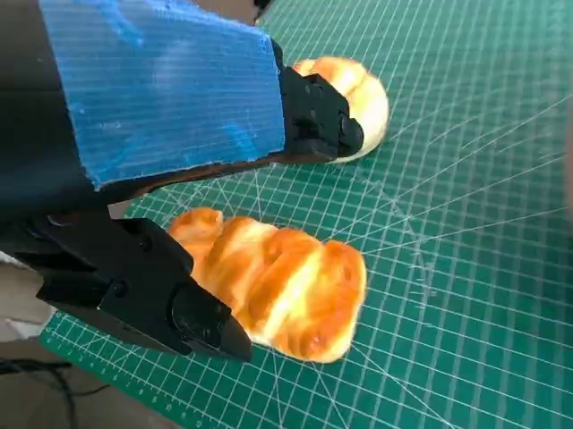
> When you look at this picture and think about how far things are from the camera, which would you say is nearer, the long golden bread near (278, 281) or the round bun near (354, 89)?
The long golden bread.
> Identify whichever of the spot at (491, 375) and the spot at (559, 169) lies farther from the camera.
The spot at (559, 169).
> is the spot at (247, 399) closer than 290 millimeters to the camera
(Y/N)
Y.
